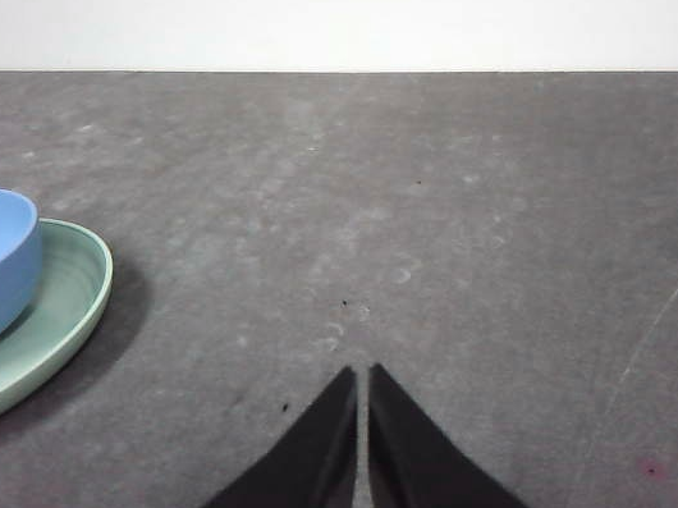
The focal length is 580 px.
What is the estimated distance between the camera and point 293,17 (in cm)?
69.1

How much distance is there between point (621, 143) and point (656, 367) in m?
0.269

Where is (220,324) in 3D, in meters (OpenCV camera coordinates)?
(-0.067, 0.040, 0.328)

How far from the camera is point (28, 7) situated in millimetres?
763

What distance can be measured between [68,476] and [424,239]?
0.240m

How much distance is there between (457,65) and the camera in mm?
678

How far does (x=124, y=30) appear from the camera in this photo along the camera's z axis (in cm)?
75.1

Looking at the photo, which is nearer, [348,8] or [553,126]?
[553,126]

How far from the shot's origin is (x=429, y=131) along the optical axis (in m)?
0.539

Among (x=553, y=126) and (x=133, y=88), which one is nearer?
(x=553, y=126)

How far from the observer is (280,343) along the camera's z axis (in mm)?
310

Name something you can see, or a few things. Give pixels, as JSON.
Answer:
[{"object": "plate", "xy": [62, 326]}]

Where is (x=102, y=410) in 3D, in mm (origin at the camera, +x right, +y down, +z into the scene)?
(-113, 75, 283)

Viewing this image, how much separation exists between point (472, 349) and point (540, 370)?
34mm

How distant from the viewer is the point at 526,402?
26.3cm

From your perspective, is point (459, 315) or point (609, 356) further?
point (459, 315)

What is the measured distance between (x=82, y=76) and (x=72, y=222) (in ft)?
1.397

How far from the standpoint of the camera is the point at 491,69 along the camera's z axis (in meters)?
0.670
